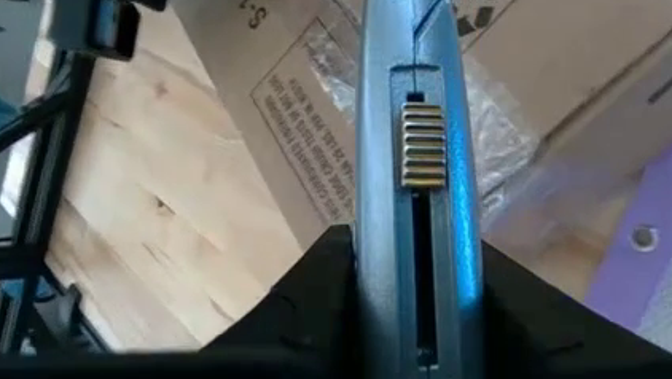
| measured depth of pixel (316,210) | 22.8 cm |
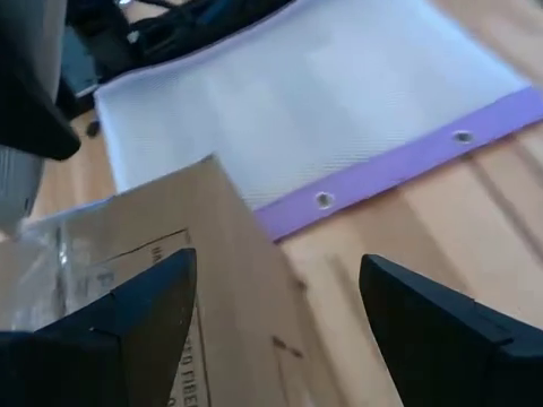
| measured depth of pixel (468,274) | 23.3 cm |
